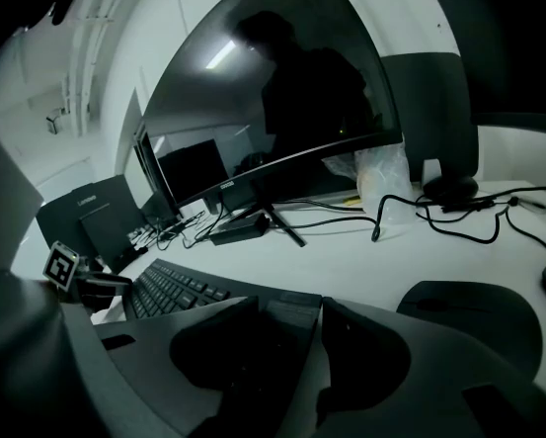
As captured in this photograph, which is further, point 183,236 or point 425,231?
point 183,236

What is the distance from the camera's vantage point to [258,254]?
0.23m

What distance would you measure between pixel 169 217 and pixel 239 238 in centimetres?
78.8

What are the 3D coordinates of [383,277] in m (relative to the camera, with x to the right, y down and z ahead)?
(0.101, 0.053, 0.110)

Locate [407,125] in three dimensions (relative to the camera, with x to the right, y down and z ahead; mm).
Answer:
(228, -168, 177)

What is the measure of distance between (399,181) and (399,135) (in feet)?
0.18

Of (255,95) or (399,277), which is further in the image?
(255,95)

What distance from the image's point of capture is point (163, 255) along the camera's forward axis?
425 millimetres

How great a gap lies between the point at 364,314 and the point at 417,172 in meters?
0.30

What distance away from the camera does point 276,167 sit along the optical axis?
233mm

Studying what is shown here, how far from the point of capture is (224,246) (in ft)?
1.00

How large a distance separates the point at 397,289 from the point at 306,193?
0.28 metres

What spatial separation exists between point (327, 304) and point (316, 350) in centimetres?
3.2

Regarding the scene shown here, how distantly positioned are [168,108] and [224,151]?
23.3cm

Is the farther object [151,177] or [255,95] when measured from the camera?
[151,177]

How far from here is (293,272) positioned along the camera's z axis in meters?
0.17

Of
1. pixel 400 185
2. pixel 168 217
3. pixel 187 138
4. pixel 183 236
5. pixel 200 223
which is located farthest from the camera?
pixel 168 217

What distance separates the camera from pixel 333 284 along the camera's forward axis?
13.0cm

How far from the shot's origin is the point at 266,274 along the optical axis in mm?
182

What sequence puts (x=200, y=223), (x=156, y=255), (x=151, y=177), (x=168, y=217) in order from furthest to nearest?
(x=151, y=177) > (x=168, y=217) > (x=200, y=223) > (x=156, y=255)

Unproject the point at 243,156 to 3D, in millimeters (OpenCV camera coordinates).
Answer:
(-54, -111, 257)

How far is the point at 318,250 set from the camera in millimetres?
184

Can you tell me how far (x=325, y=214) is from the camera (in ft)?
0.87
